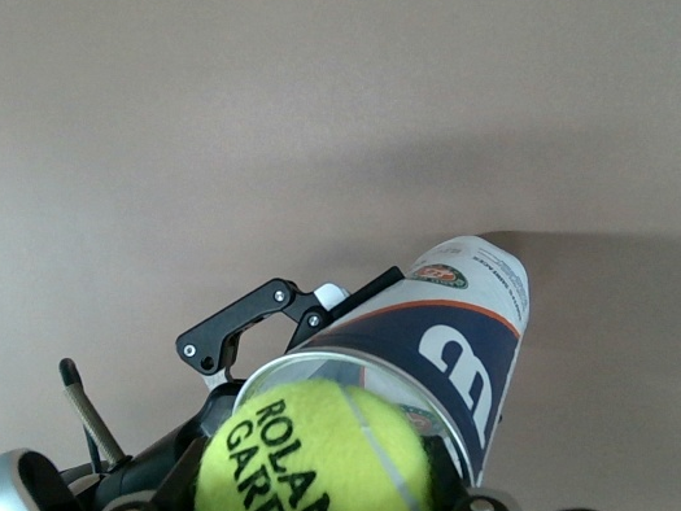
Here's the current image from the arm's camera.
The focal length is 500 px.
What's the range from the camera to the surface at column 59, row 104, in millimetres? 514 mm
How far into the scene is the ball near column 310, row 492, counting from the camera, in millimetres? 107 mm
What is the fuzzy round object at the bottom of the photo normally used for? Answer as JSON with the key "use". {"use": "playing tennis"}
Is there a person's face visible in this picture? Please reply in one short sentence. No, there is no face in view.
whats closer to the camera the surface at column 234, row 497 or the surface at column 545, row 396 the surface at column 234, row 497
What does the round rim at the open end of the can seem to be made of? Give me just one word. Metal
